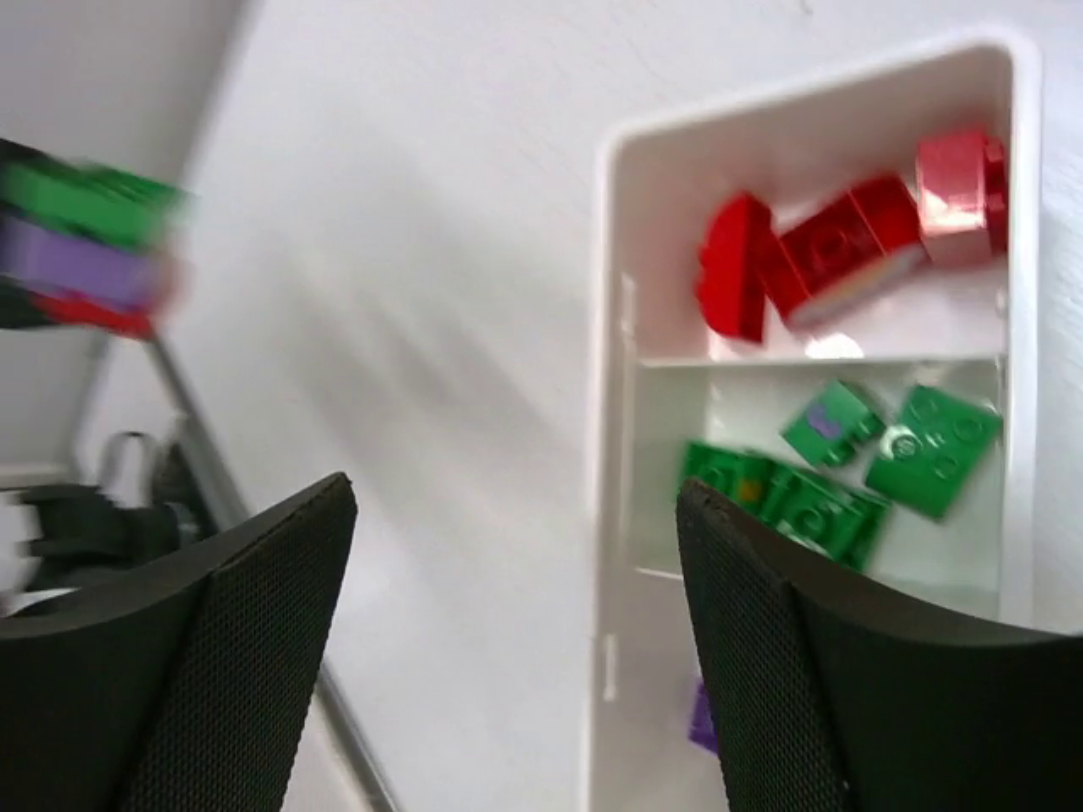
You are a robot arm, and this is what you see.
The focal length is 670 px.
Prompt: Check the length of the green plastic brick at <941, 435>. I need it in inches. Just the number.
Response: 1.8

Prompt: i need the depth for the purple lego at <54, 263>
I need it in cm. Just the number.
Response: 19.0

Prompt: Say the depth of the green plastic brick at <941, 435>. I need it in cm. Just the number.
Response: 24.4

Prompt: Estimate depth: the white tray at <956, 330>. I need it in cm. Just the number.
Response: 26.2

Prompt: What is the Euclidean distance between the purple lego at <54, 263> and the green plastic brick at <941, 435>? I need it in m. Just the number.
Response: 0.299

